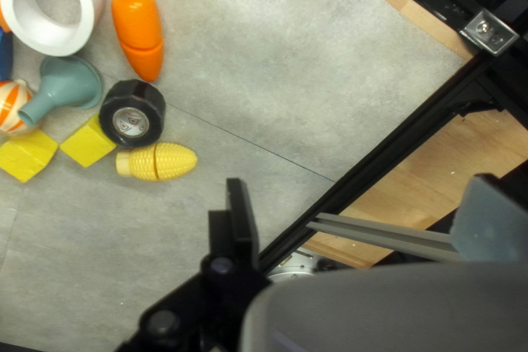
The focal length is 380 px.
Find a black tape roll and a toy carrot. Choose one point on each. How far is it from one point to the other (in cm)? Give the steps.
Black tape roll: pixel (133, 105), depth ~ 32.1 cm
Toy carrot: pixel (145, 61), depth ~ 29.6 cm
Difference across the image ~ 3.2 cm
Depth difference = 32.1 - 29.6 = 2.5 cm
Straight-line distance = sqrt(difference across the image**2 + depth difference**2) = sqrt(3.2**2 + 2.5**2) = 4.1 cm
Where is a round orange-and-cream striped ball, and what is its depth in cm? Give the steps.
Location: (0, 97)
Edge pixels: (0, 81), (5, 133)
Apparent span = sqrt((5 - 0)**2 + (133 - 81)**2) = 52 px
Actual span ~ 4.2 cm
Depth = focal length * actual span / apparent span = 380 * 4.2 / 52 = 30.7 cm
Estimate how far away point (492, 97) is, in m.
0.296
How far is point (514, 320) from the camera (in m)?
0.070
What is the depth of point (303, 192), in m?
0.429
